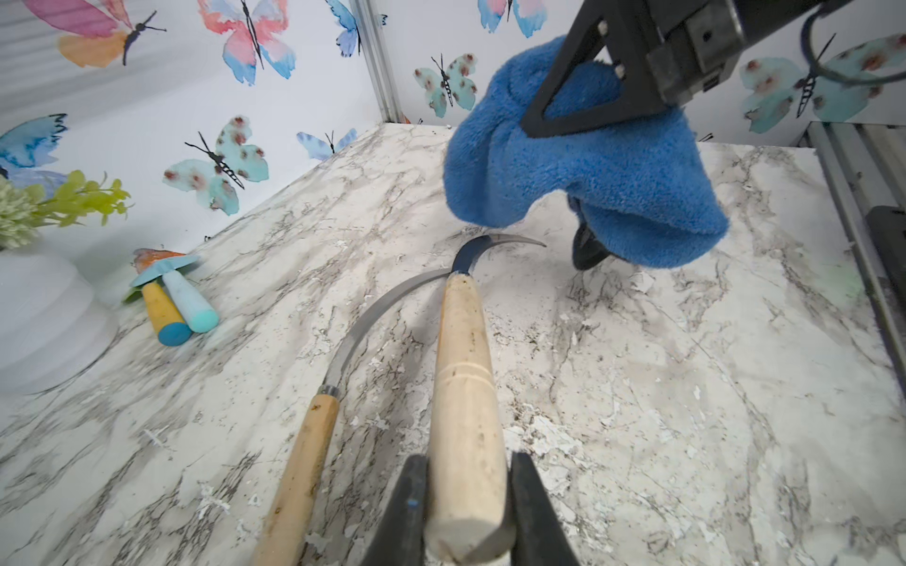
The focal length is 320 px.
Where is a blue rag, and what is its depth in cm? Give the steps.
Pixel: (588, 181)
Edges: (476, 105), (708, 250)
Apparent span = sqrt((708 - 476)^2 + (250 - 105)^2) = 274 px
Real span: about 15.9 cm
Distance from the camera = focal length * real span / apparent span = 320 * 15.9 / 274 = 18.6 cm
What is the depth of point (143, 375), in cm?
29.9
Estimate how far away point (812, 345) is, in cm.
23.1
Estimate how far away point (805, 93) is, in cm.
41.7
